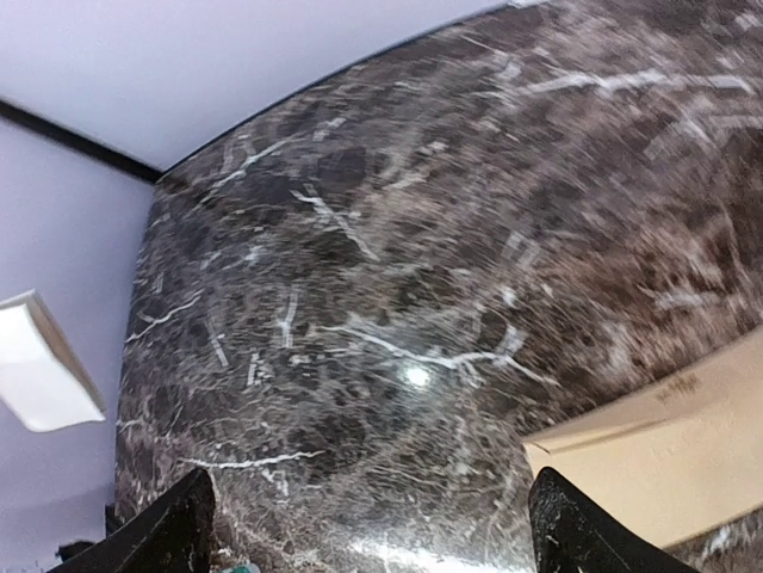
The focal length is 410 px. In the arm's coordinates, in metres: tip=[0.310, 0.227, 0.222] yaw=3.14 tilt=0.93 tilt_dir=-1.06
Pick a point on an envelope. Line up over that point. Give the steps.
Envelope: at (669, 456)
Spot straight below the gripper: (537, 441)
Error right in the picture ≈ 0.094 m
Error up in the picture ≈ -0.021 m
Picture right, in the arm's axes = (cos(yaw), sin(yaw)) = (cos(3.14), sin(3.14)) = (-1.000, 0.002)
Picture up, in the arm's axes = (-sin(yaw), cos(yaw)) = (-0.002, -1.000)
Move = error right × picture right + error up × picture up = 0.094 × (-1.000, 0.002) + (-0.021) × (-0.002, -1.000) = (-0.094, 0.021) m
New position = tip + move = (0.310, 0.227) + (-0.094, 0.021) = (0.216, 0.248) m
Distance to move = √((-0.094)² + 0.021²) = 0.096 m
Lined up already (within 0.02 m)? 0.096 ≥ 0.02, so no
